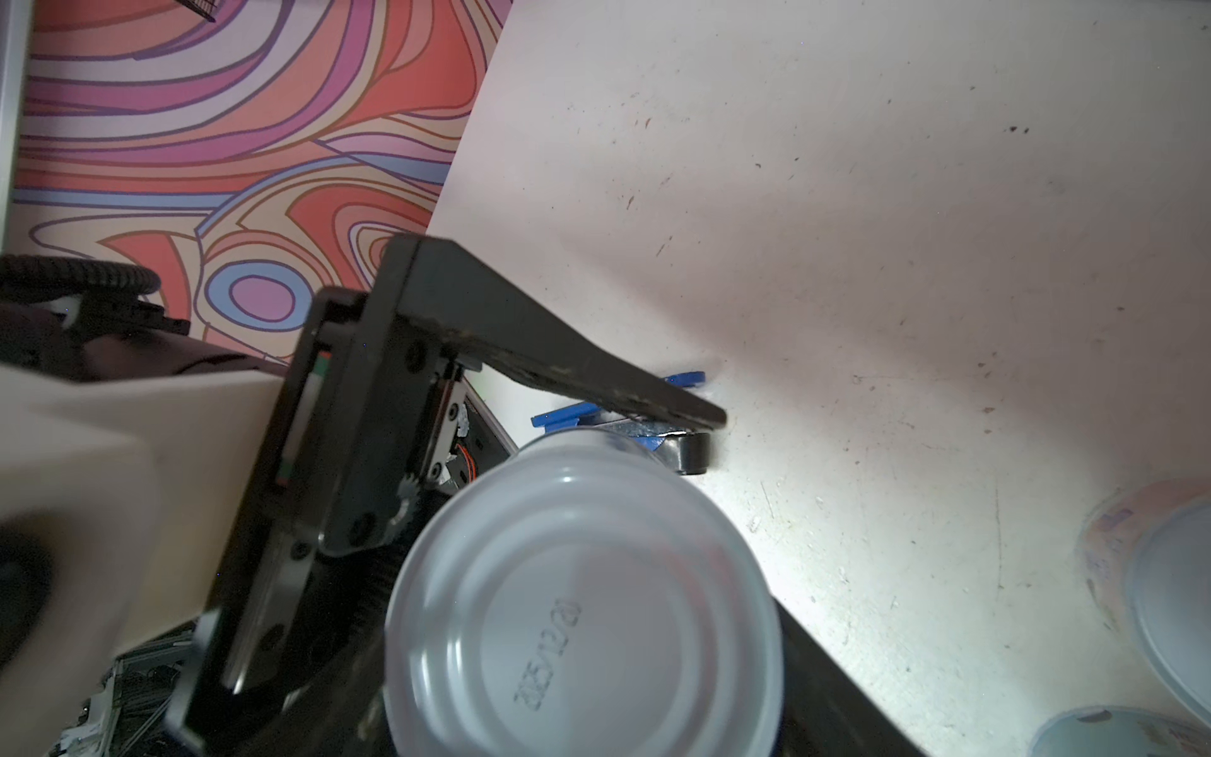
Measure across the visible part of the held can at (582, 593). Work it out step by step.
True size ≈ 7.0 cm
Edges: (392, 593), (769, 593)
Apparent size = 769 - 392 = 377 px
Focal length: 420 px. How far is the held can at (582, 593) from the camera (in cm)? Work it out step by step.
Depth = focal length · true size / apparent size = 420 · 7.0 / 377 = 7.8 cm
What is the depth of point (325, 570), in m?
0.111
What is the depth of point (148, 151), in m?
0.449
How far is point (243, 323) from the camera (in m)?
0.579
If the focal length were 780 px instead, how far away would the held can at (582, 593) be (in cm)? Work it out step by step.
Depth = focal length · true size / apparent size = 780 · 7.0 / 377 = 14.5 cm
